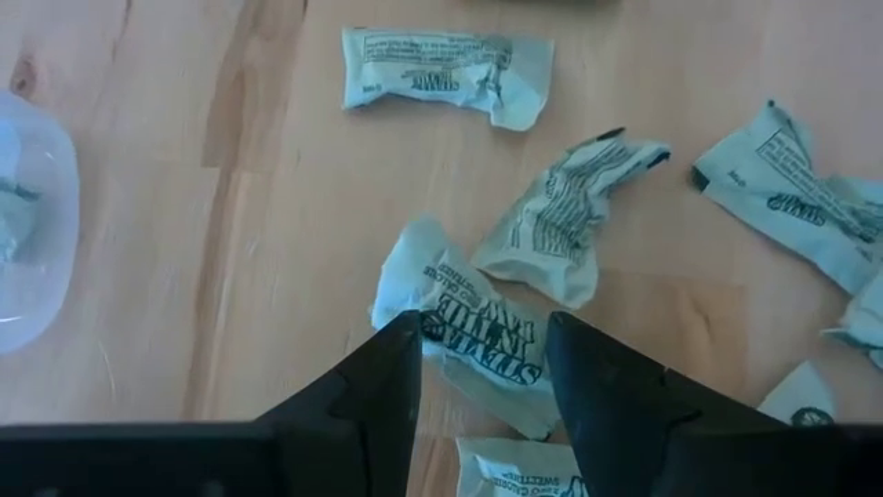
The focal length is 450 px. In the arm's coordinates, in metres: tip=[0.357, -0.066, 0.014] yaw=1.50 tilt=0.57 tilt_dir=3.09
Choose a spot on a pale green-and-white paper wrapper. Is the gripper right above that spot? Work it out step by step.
Pale green-and-white paper wrapper: at (534, 250)
Spot straight below the gripper: (486, 330)
Error right in the picture ≈ 0.013 m
Error up in the picture ≈ 0.020 m
Picture right, in the arm's axes = (cos(yaw), sin(yaw)) = (cos(1.50), sin(1.50)) = (0.071, 0.997)
Picture up, in the arm's axes = (-sin(yaw), cos(yaw)) = (-0.997, 0.071)
Move = error right * picture right + error up * picture up = 0.013 * (0.071, 0.997) + 0.020 * (-0.997, 0.071) = (-0.019, 0.014) m
Goal = tip + move = (0.357, -0.066) + (-0.019, 0.014) = (0.338, -0.052) m
Distance to move = sqrt((-0.019)^2 + 0.014^2) = 0.024 m
Lined up (within 0.02 m)? 0.024 >= 0.02, so no
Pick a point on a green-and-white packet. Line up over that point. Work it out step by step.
Green-and-white packet: at (479, 71)
Spot straight below the gripper: (486, 330)
Error right in the picture ≈ -0.001 m
Error up in the picture ≈ 0.067 m
Picture right, in the arm's axes = (cos(yaw), sin(yaw)) = (cos(1.50), sin(1.50)) = (0.071, 0.997)
Picture up, in the arm's axes = (-sin(yaw), cos(yaw)) = (-0.997, 0.071)
Move = error right * picture right + error up * picture up = -0.001 * (0.071, 0.997) + 0.067 * (-0.997, 0.071) = (-0.067, 0.004) m
Goal = tip + move = (0.357, -0.066) + (-0.067, 0.004) = (0.290, -0.062) m
Distance to move = sqrt((-0.067)^2 + 0.004^2) = 0.067 m
Lined up to begin with (within 0.02 m)? 0.067 >= 0.02, so no
